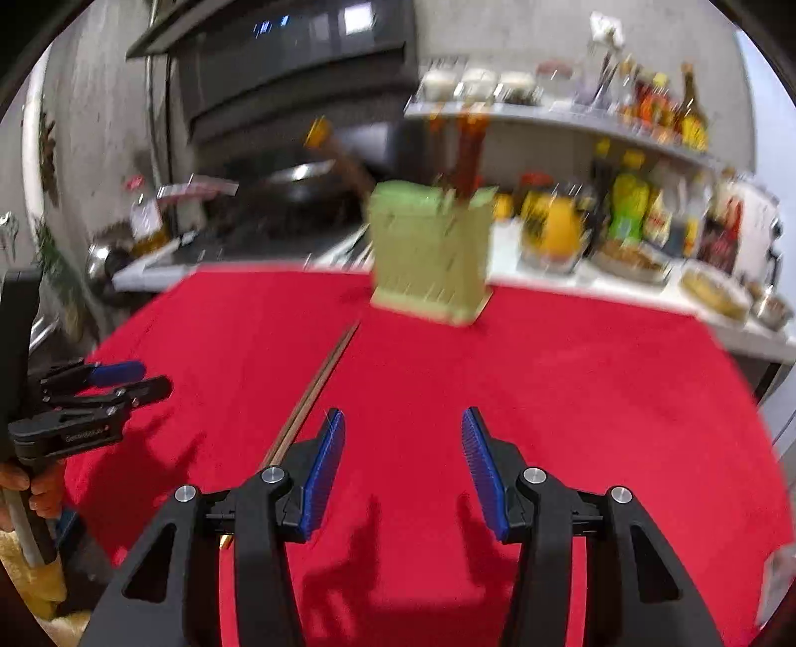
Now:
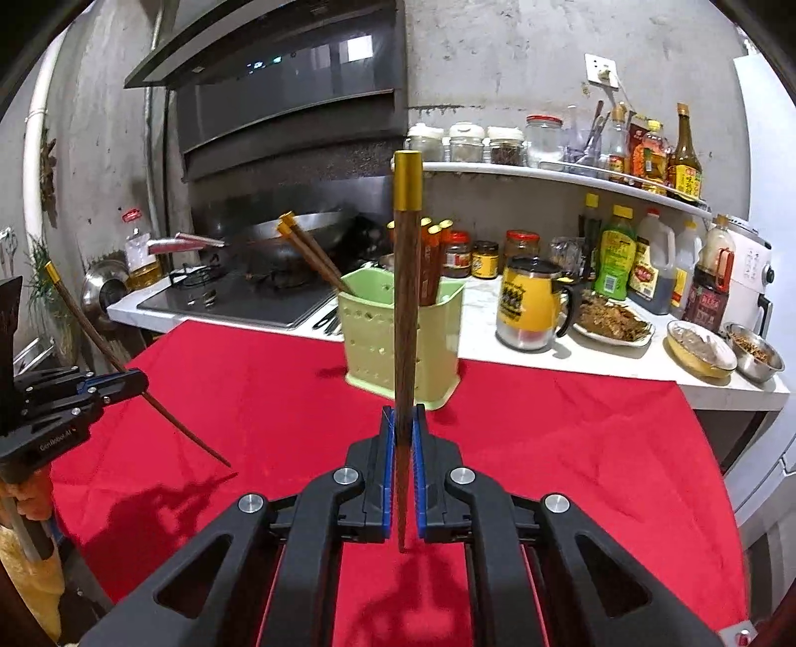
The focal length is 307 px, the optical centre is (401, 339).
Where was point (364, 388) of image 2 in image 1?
[391, 307]
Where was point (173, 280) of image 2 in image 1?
[181, 242]
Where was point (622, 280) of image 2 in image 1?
[636, 223]
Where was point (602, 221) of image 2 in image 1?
[613, 170]
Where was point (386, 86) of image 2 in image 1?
[397, 39]
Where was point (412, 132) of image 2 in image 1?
[426, 78]
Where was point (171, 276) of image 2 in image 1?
[179, 238]
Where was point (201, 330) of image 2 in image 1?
[214, 277]
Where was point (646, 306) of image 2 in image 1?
[661, 249]
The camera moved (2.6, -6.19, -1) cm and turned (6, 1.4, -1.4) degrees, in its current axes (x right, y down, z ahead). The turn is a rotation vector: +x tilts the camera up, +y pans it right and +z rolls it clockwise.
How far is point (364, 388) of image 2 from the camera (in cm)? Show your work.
In image 1: (391, 307)
Lens distortion: small
Without the rotation = (391, 307) rotated by (-6, -1.4, 1.4) degrees = (384, 339)
Parallax in y = 339 - 388 = -49 px
Pixels from centre = 339 - 339 = 0 px
Depth = (focal length × move down - pixels from centre × move ahead) / parallax = (307 × (-6.19) - 0 × (-1)) / (-49) = (-1900.33 - 0) / (-49) = -1900.33 / (-49) = 38.8 cm
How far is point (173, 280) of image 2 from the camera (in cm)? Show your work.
In image 1: (181, 242)
Lens distortion: too large to triangulate
Depth ≈ 77.3 cm
